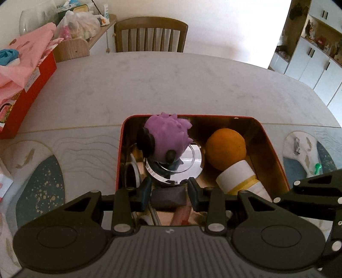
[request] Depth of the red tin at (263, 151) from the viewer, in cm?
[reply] 19 centimetres.
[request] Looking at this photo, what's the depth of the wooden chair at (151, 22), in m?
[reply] 0.78 metres.
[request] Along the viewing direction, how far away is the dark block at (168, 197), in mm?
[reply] 167 millimetres.
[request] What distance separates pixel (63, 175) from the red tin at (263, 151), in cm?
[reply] 28 centimetres.
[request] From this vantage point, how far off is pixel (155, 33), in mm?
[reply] 853 millimetres.
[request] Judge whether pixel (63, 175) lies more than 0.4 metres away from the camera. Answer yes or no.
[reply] No.
